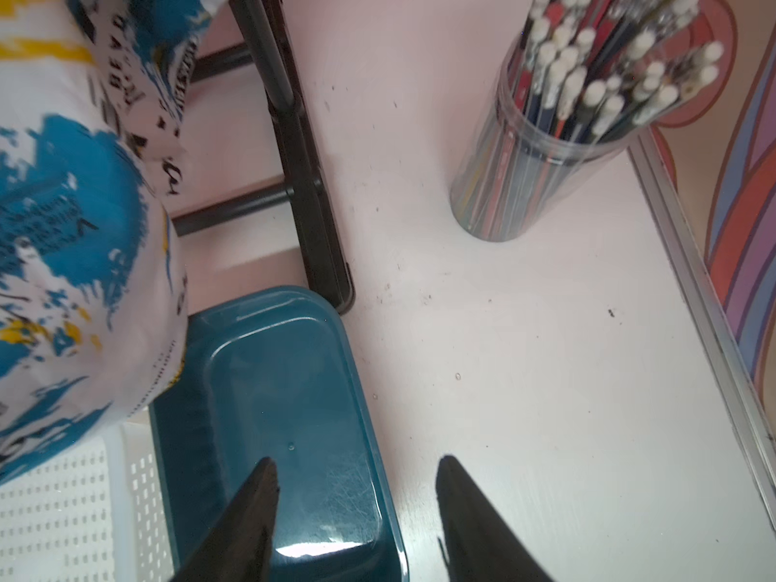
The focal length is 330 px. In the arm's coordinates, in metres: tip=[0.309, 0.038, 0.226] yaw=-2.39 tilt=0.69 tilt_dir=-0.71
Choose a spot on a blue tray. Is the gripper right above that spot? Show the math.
Blue tray: at (266, 395)
Going straight down, the gripper lands at: (378, 402)
Offset right in the image ≈ -0.107 m
Offset up in the image ≈ 0.006 m
Image right, in the arm's axes = (cos(yaw), sin(yaw)) = (cos(-2.39), sin(-2.39)) = (-0.731, -0.683)
Image up, in the arm's axes = (-sin(yaw), cos(yaw)) = (0.683, -0.731)
Move = offset right × image right + offset up × image up = -0.107 × (-0.731, -0.683) + 0.006 × (0.683, -0.731) = (0.082, 0.069) m
Goal = tip + move = (0.309, 0.038) + (0.082, 0.069) = (0.391, 0.107) m
Distance to move = √(0.082² + 0.069²) = 0.107 m
Lined up (within 0.02 m)? 0.107 ≥ 0.02, so no
